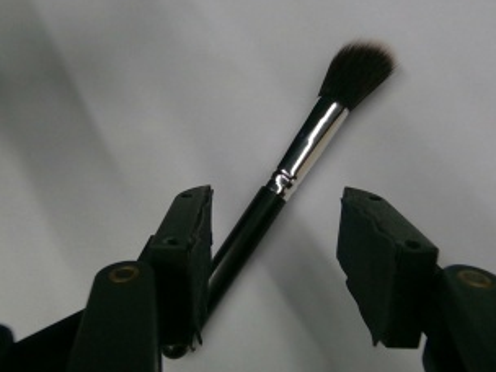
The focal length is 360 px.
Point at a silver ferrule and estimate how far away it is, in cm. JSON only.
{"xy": [328, 113], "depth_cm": 14.8}
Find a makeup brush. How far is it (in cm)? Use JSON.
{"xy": [359, 69], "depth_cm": 15.0}
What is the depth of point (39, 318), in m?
0.148
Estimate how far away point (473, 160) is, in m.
0.138
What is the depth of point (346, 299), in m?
0.132
